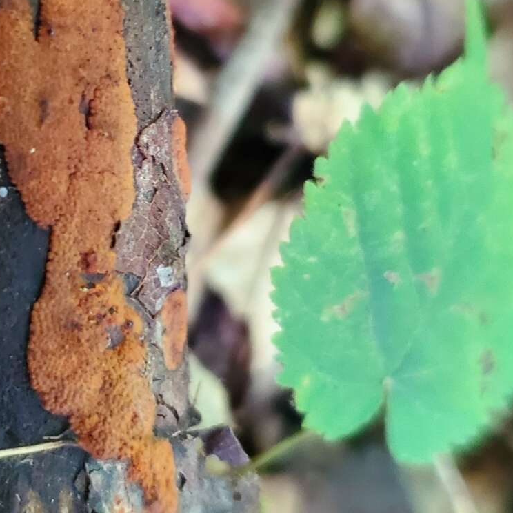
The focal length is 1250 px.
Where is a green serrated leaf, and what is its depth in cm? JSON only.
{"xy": [418, 269], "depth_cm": 15.0}
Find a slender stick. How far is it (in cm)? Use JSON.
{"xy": [265, 29], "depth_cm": 18.4}
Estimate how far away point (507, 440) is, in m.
0.20
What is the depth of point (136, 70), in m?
0.12
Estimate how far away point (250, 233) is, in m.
0.18
